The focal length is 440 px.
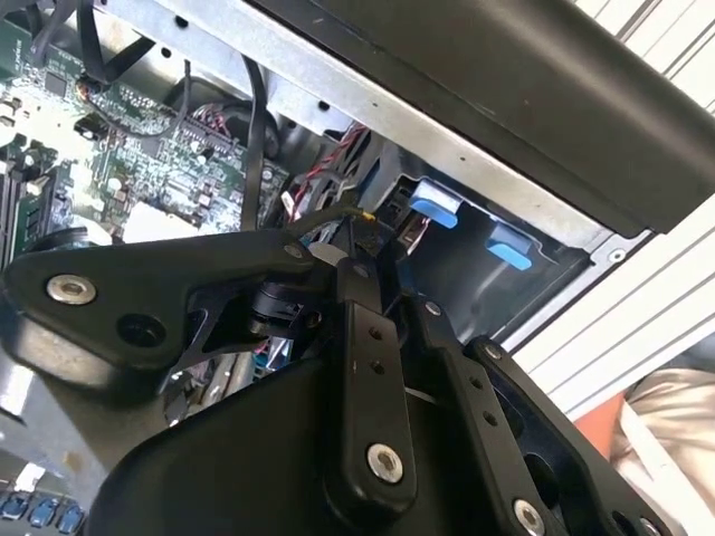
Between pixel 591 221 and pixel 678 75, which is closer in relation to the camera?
pixel 591 221

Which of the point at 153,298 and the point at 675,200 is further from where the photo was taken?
the point at 675,200

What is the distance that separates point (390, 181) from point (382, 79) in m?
0.039

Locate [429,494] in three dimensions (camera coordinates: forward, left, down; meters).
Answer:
(0.071, -0.012, 0.037)

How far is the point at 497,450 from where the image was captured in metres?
0.076

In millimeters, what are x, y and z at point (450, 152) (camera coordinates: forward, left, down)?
(119, -25, -31)

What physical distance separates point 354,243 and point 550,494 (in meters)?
0.081

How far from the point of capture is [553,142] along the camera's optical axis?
115 millimetres

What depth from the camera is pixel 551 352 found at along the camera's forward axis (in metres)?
0.407

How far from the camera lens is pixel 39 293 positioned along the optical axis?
0.063m

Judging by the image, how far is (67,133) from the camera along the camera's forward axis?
0.902ft

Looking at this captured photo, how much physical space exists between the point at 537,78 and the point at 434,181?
0.140 ft

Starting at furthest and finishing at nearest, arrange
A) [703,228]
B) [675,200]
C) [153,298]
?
[703,228] → [675,200] → [153,298]

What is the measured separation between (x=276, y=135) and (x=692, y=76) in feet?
0.830

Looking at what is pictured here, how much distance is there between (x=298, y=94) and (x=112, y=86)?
14.7 centimetres

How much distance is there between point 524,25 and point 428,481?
10.2cm

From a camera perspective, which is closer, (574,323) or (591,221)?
(591,221)

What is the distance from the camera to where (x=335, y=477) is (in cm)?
6.2

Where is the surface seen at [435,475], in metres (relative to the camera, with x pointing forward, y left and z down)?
(0.075, -0.013, 0.035)

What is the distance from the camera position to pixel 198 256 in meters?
0.089

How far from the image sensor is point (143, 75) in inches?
10.32

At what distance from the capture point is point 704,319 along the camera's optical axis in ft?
1.233

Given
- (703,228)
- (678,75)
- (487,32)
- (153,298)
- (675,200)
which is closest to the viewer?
(153,298)
